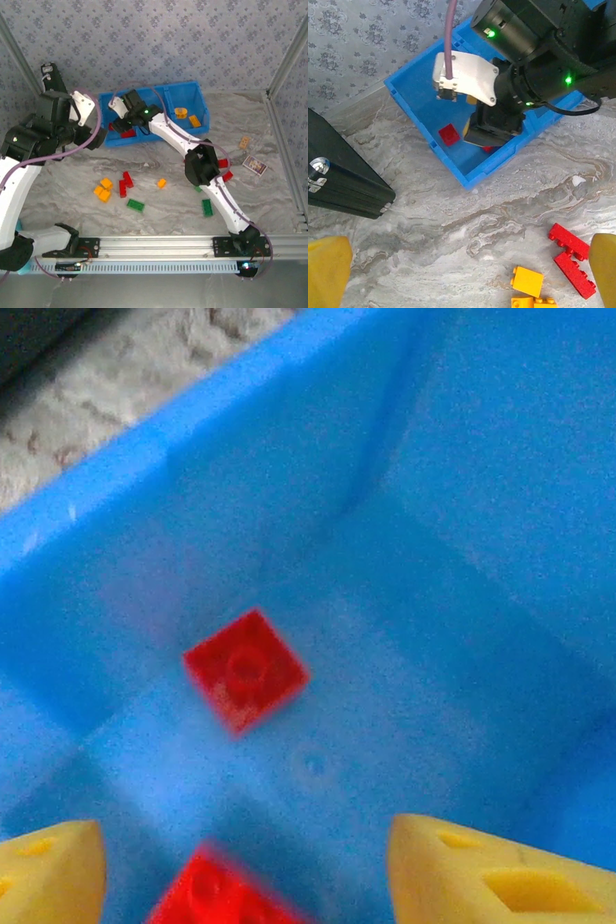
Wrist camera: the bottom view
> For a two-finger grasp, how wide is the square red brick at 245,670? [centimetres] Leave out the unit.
3.2
